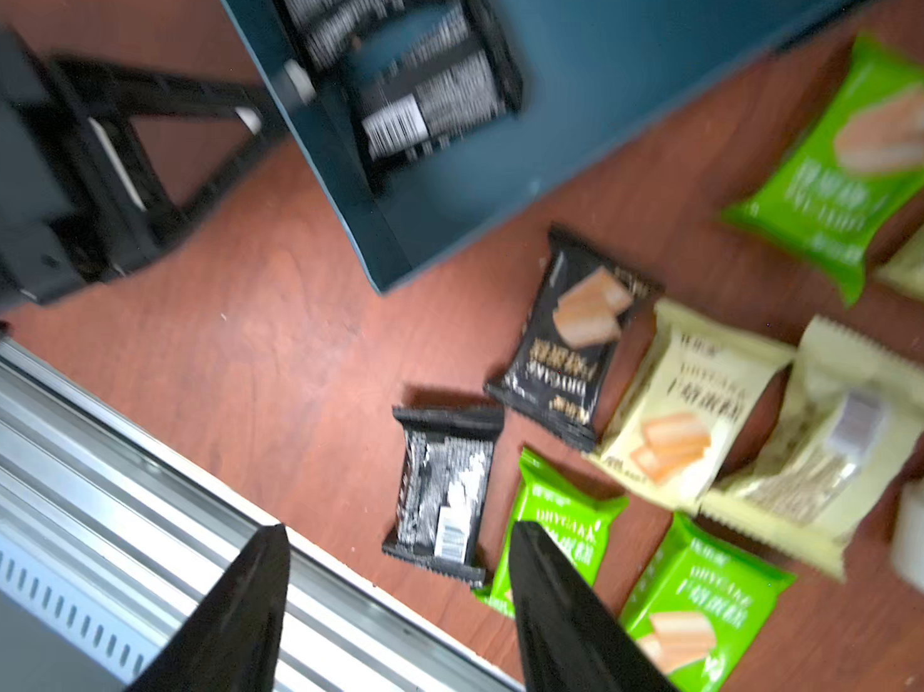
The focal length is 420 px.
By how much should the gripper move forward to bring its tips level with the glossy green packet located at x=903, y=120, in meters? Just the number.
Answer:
0.100
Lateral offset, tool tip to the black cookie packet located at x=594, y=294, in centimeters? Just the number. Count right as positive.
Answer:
+8.0
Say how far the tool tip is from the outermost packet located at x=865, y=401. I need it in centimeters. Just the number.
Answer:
18.0
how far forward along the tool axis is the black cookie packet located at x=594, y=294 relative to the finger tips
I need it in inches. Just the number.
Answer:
4.1
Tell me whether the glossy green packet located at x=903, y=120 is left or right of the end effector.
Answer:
right
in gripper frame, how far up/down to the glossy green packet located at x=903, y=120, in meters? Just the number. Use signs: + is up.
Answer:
+0.078
